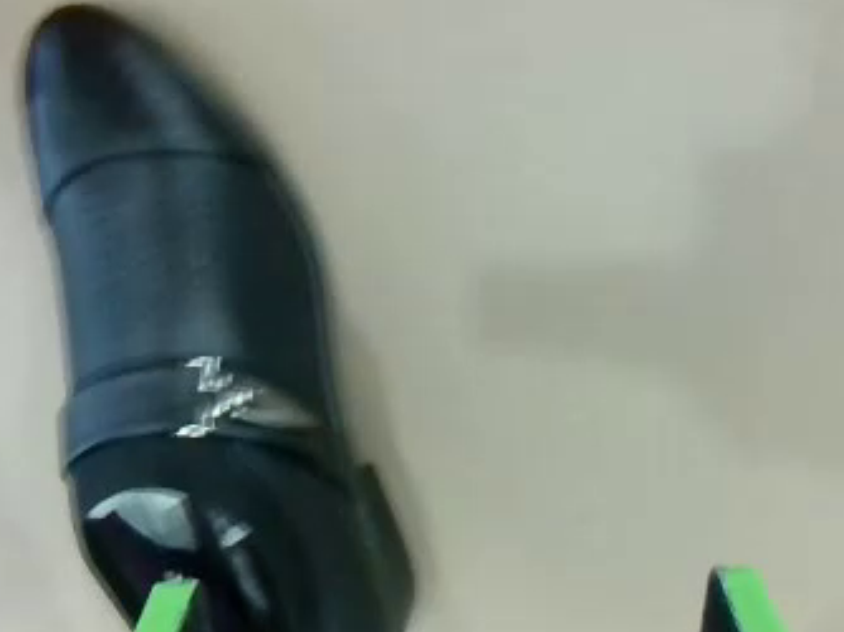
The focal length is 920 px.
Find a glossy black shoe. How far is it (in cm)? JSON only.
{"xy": [211, 468], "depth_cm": 26.7}
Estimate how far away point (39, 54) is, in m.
0.307
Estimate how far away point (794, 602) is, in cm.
32.0
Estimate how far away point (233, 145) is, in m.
0.303
